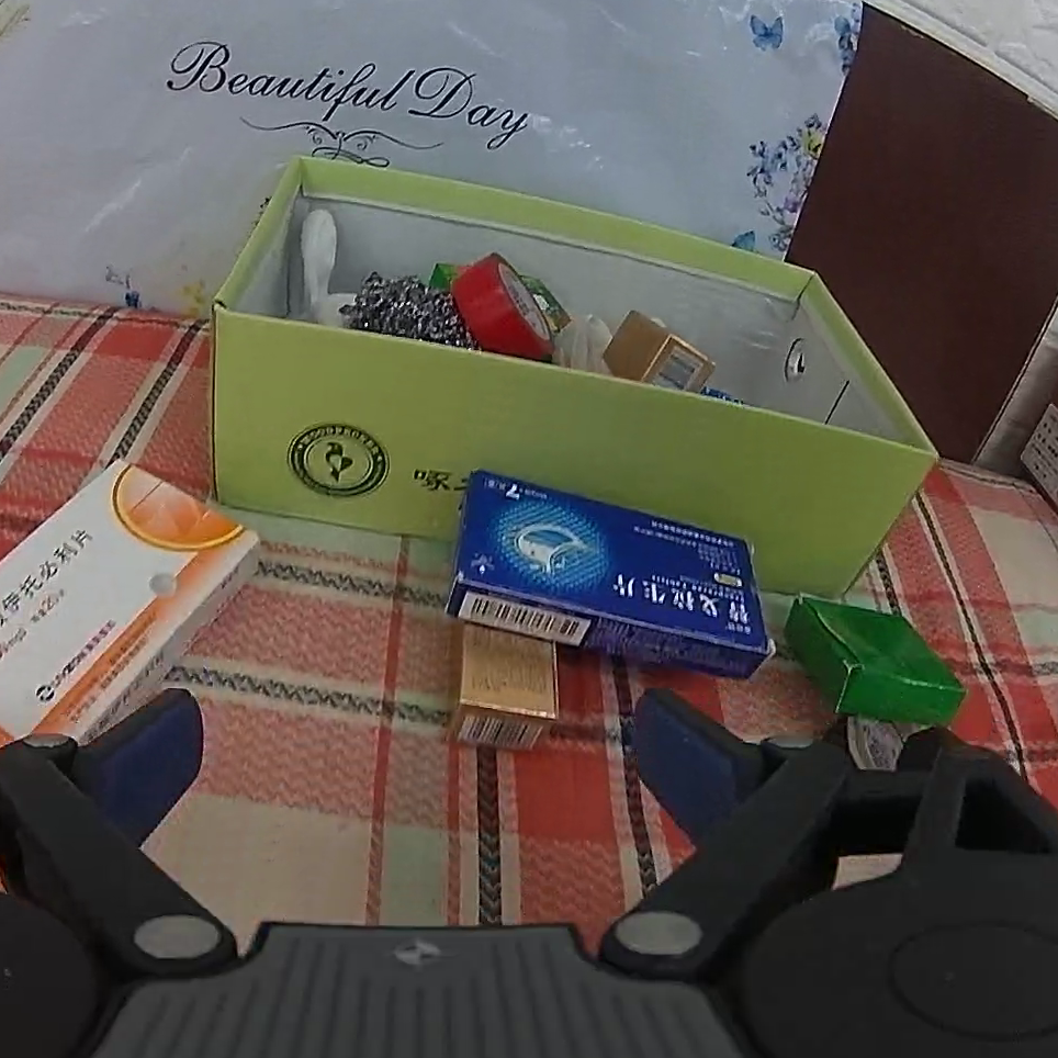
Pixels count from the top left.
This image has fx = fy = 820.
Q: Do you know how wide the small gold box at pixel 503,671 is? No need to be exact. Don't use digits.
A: three centimetres
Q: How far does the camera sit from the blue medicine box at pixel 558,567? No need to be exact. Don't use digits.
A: twenty-six centimetres
